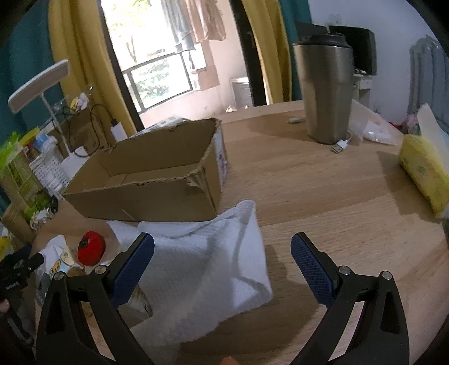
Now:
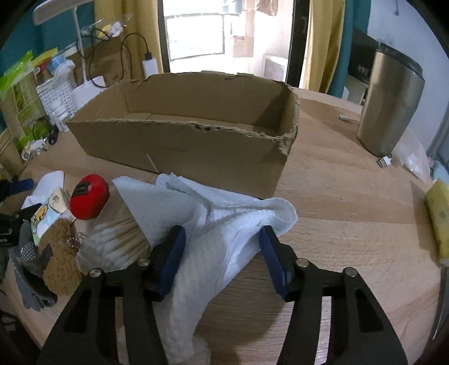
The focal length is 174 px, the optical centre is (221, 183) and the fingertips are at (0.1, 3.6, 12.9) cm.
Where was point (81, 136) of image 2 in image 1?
[76, 204]
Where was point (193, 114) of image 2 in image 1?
[157, 166]
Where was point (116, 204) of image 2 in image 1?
[112, 250]
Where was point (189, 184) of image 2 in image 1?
[151, 226]
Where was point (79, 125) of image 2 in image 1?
[71, 196]
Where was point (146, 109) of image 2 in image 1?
[123, 171]
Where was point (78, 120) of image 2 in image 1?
[70, 192]
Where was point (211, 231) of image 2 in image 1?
[167, 257]
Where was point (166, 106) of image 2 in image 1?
[135, 165]
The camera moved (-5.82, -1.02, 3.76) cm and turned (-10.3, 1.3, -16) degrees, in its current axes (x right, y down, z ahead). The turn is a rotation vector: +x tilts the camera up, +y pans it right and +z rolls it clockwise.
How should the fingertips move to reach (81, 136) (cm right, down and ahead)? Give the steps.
In image 1: (76, 204)
Lens distortion: too large to triangulate
Depth: about 15.7 cm
Right of the camera: about -17.4 cm
Down from the camera: about -5.9 cm
Offset = (right, down, depth) - fingertips = (-17.4, -5.9, 15.7) - (0.1, 3.6, 12.9) = (-17.5, -9.5, 2.8) cm
Between the fingers? no
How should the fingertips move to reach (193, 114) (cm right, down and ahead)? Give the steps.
In image 1: (157, 166)
Lens distortion: too large to triangulate
Depth: about 23.4 cm
Right of the camera: about -4.1 cm
Down from the camera: about -9.9 cm
Offset = (right, down, depth) - fingertips = (-4.1, -9.9, 23.4) - (0.1, 3.6, 12.9) = (-4.2, -13.5, 10.5) cm
Between the fingers? no
